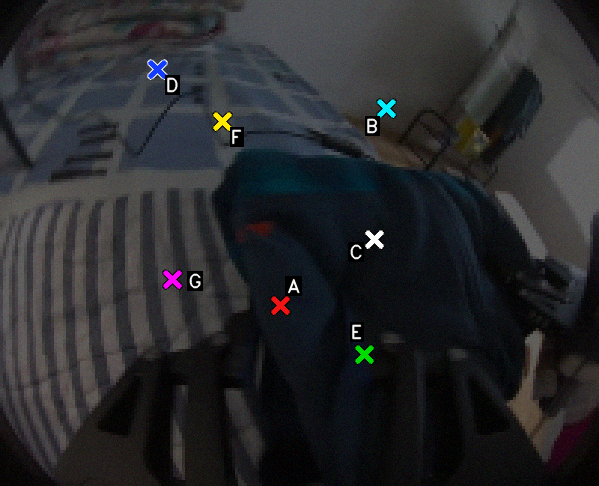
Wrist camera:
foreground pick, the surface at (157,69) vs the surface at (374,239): The surface at (374,239)
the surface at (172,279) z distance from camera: 129 mm
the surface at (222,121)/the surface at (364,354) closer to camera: The surface at (364,354)
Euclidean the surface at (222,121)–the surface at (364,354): 315 mm
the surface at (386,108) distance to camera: 1496 mm
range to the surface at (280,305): 92 mm
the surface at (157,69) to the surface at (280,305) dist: 567 mm
